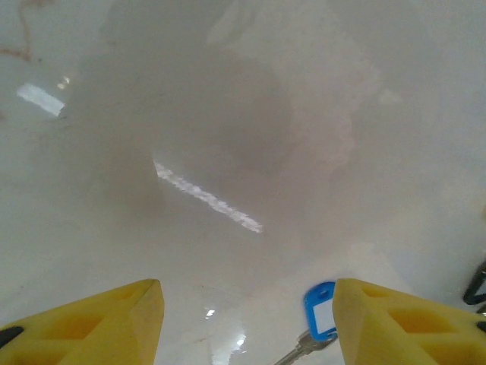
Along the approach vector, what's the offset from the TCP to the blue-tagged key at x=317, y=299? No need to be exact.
About 4cm

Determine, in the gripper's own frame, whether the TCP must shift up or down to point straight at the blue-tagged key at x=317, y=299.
Down

